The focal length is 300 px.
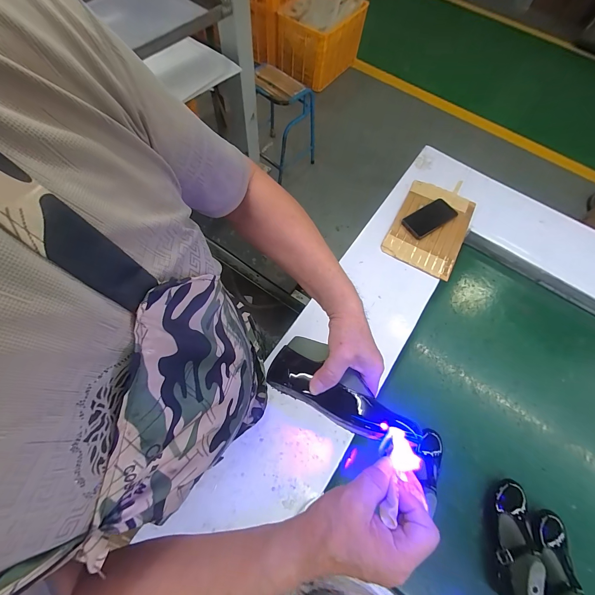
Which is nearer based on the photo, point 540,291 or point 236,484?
point 236,484

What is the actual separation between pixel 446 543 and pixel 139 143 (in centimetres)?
86.3

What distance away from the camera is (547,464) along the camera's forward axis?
2.207ft

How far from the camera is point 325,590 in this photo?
509mm

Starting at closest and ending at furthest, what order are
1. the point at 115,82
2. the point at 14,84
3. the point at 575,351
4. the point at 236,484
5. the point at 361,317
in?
1. the point at 14,84
2. the point at 115,82
3. the point at 361,317
4. the point at 236,484
5. the point at 575,351

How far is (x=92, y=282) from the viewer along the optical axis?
6.70 inches

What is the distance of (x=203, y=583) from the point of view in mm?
257

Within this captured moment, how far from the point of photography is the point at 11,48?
14.4cm

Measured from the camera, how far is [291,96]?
1629 millimetres

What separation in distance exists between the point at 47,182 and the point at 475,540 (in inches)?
35.11

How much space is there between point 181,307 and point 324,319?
1.730 feet

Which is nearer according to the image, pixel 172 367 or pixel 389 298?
pixel 172 367

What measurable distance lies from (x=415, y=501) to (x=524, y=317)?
77.7 centimetres

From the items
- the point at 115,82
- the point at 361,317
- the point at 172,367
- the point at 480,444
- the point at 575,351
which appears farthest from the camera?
the point at 575,351

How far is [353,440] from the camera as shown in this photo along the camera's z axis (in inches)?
25.21

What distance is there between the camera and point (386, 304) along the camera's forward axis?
751 millimetres

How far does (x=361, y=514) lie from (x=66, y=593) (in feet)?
0.890

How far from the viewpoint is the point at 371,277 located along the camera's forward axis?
782mm

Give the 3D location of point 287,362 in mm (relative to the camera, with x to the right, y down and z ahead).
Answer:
(-14, 88, 403)

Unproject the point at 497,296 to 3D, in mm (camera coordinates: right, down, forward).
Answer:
(573, -2, 846)

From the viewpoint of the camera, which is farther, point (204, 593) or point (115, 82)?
point (204, 593)

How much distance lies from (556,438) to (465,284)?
0.420m

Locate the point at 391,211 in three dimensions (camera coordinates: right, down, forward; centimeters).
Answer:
(27.3, -24.8, 85.4)
